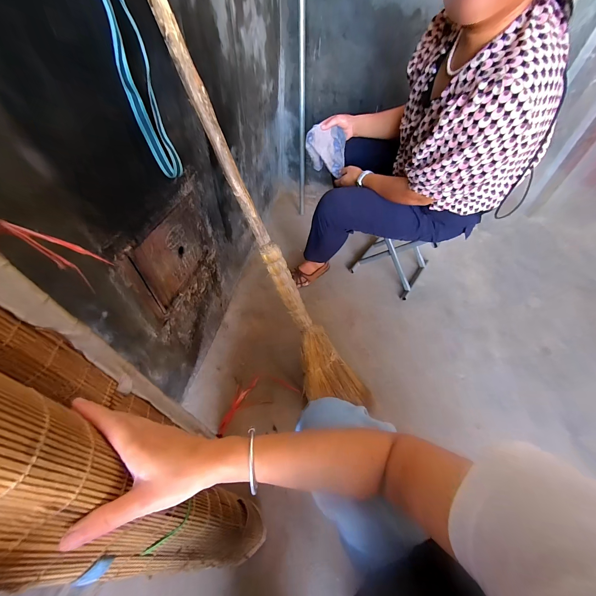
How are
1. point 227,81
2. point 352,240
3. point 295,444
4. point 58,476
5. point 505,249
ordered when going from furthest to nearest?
point 505,249 > point 352,240 > point 227,81 > point 295,444 > point 58,476

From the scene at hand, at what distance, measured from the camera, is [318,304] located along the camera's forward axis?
3.619 feet

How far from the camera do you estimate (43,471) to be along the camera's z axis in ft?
0.615

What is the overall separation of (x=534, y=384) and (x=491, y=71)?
3.274 ft

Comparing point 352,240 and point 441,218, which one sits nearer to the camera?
point 441,218

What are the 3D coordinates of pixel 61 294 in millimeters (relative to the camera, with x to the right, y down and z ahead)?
(-339, -5, 374)

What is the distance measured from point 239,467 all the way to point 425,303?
102.2cm

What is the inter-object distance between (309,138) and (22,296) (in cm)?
88.7

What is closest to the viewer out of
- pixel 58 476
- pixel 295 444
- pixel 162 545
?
pixel 58 476

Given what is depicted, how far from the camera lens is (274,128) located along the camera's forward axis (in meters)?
1.241

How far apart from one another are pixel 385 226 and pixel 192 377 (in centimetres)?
77.8

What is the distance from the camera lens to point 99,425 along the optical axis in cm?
26.0

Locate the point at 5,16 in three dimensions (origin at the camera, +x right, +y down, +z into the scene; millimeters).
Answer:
(-299, -287, 266)

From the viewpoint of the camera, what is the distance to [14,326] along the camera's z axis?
0.260 meters

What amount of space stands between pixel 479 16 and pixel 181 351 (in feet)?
3.217

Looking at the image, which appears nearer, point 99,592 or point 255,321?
point 99,592

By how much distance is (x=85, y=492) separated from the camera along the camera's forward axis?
21.7 cm

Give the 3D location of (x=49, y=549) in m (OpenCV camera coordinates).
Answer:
(-0.203, 0.205, 0.213)

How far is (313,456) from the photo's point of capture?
28.4cm

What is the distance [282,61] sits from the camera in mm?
1132

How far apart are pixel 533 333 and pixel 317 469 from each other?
124.3cm

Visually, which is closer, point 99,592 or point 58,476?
point 58,476

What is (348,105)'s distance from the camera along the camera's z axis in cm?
120.0
